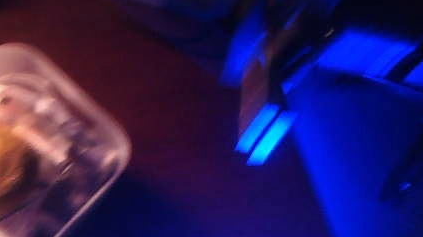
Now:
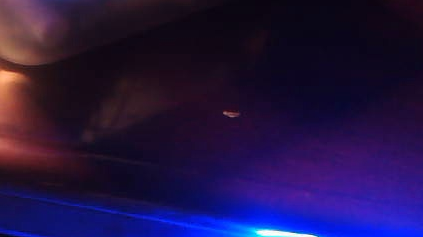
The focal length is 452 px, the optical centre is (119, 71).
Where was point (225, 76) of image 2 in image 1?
out of view
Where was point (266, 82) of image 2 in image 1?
out of view
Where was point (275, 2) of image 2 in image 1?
[95, 229]
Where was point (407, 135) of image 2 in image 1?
out of view
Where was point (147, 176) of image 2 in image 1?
out of view
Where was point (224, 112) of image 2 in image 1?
out of view
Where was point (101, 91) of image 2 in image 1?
out of view
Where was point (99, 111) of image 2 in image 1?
out of view
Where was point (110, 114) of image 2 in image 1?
out of view
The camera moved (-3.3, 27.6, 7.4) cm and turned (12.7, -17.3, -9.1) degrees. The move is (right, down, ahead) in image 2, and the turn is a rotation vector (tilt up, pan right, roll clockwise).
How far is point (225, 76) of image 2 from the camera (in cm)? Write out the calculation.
In image 1: out of view, so can't triangulate
Depth by eye ≈ 23.9 cm
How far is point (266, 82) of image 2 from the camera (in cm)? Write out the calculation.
In image 1: out of view, so can't triangulate
Depth by eye ≈ 23.9 cm
